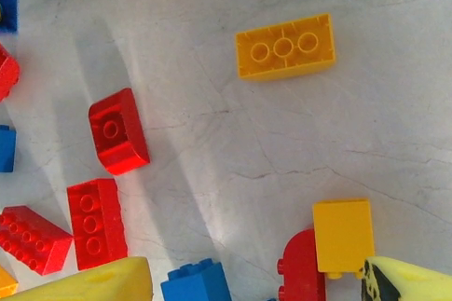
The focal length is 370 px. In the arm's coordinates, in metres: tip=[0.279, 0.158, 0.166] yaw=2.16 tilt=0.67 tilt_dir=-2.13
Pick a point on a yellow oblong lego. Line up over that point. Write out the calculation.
Yellow oblong lego: at (285, 47)
Spot straight below the gripper: (320, 228)
Gap right in the image ≈ -0.021 m
Gap up in the image ≈ 0.115 m
Image right, in the arm's axes = (cos(yaw), sin(yaw)) = (cos(2.16), sin(2.16)) = (-0.556, 0.831)
Image up, in the arm's axes = (-sin(yaw), cos(yaw)) = (-0.831, -0.556)
Move = gap right × image right + gap up × image up = -0.021 × (-0.556, 0.831) + 0.115 × (-0.831, -0.556) = (-0.084, -0.081) m
New position = tip + move = (0.279, 0.158) + (-0.084, -0.081) = (0.195, 0.077) m
Length of the move = √((-0.084)² + (-0.081)²) = 0.117 m
Already lined up (within 0.02 m)? 0.117 ≥ 0.02, so no
